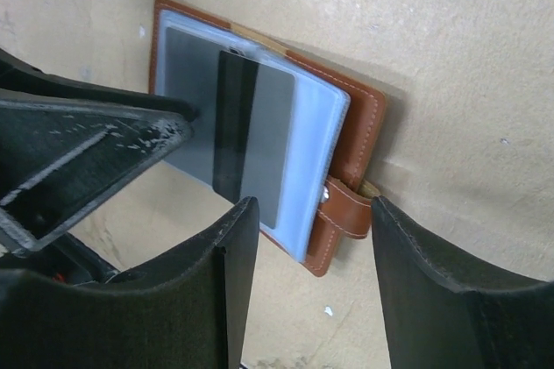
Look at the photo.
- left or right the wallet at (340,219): right
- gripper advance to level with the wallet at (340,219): 0.2 inches
